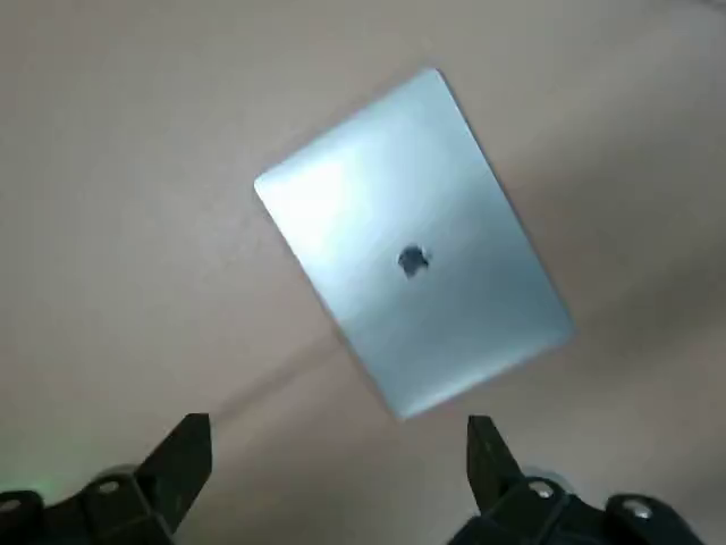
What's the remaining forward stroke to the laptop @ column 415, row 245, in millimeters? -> Something like 318 mm.
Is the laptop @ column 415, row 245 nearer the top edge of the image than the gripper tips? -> Yes.
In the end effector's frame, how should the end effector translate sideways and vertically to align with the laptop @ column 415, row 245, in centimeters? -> Move the gripper 5.6 cm to the right and 4.6 cm up.
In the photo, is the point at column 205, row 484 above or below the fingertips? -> In the photo, the point at column 205, row 484 is below the fingertips.
